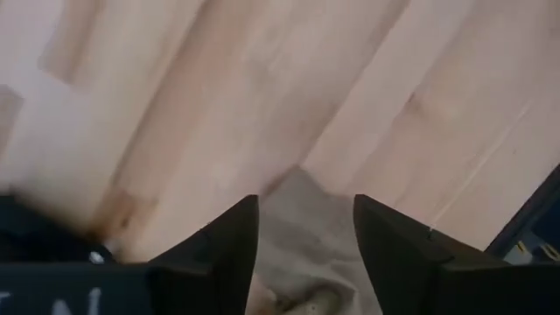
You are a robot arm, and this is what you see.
The point at column 335, row 256 lies at roughly 29 cm from the camera.
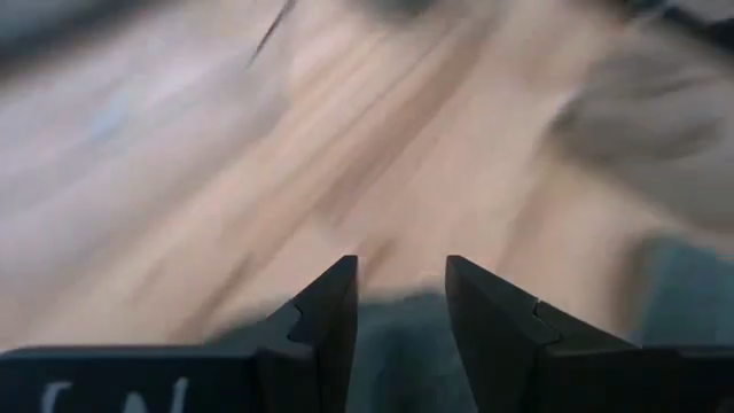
The point at column 379, row 161 lies at roughly 31 cm from the camera.
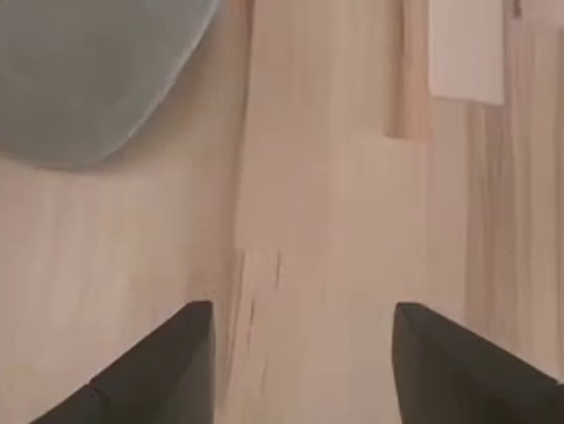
The point at column 42, row 230 lies at roughly 28 cm from the camera.
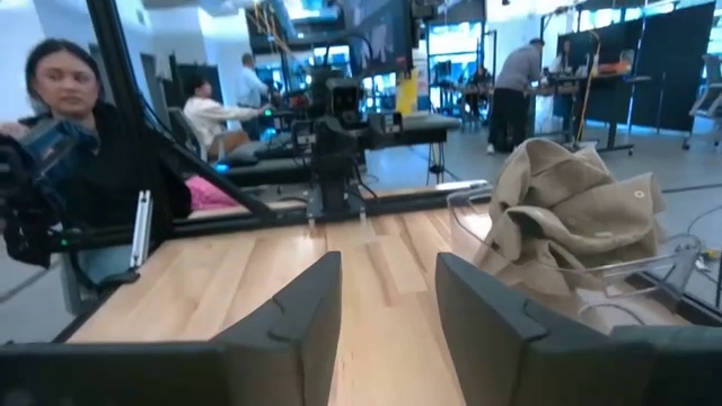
The point at column 622, row 24 lies at roughly 415 cm from the camera.
